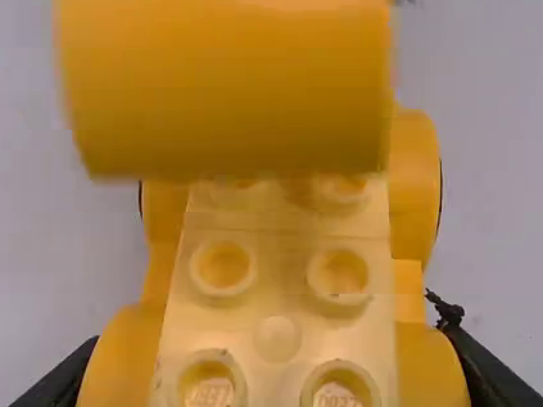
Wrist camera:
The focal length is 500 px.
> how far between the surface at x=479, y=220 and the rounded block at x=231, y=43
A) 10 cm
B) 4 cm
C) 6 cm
A
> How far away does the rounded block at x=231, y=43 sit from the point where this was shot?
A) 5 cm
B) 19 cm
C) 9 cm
A
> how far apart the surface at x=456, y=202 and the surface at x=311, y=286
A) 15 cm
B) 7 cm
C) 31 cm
B
